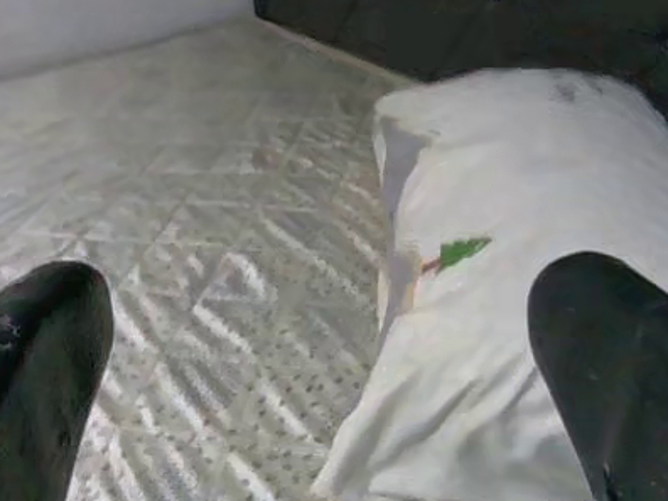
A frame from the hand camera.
Operator: Find the depth of the spot at [611, 134].
[1] 1154 mm
[2] 653 mm
Robot: [2] 653 mm
Operator: What's farther from the viewpoint: the spot at [237, 95] or the spot at [269, 429]?
[1] the spot at [269, 429]
[2] the spot at [237, 95]
Robot: [2] the spot at [237, 95]
Operator: does the spot at [562, 194] exceed 300 mm in distance from the camera
[1] Yes
[2] No
Robot: [1] Yes
Operator: I want to know how far the spot at [555, 59] is from the camera.
[1] 1679 mm
[2] 973 mm
[3] 2897 mm
[4] 4998 mm
Robot: [2] 973 mm
Operator: If I'm looking through this camera, how far away is the spot at [552, 19]?
[1] 955 mm
[2] 461 mm
Robot: [1] 955 mm
